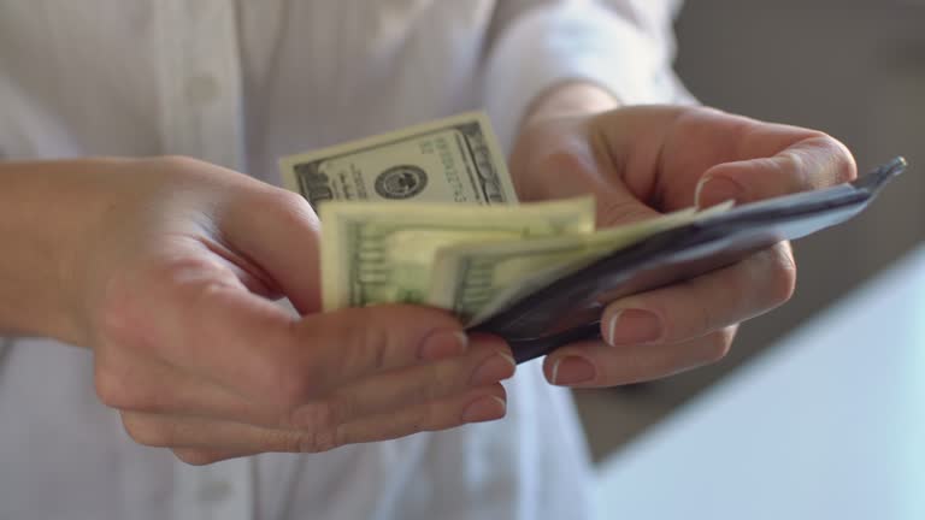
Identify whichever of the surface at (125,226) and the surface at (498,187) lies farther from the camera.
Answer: the surface at (498,187)
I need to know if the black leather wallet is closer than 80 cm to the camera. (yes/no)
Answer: yes
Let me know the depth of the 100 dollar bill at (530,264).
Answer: 47.4 cm
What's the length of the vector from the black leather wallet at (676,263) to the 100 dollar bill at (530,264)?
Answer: 5.0 cm
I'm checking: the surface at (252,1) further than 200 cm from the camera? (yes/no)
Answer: no
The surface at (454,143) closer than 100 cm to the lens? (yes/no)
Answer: yes
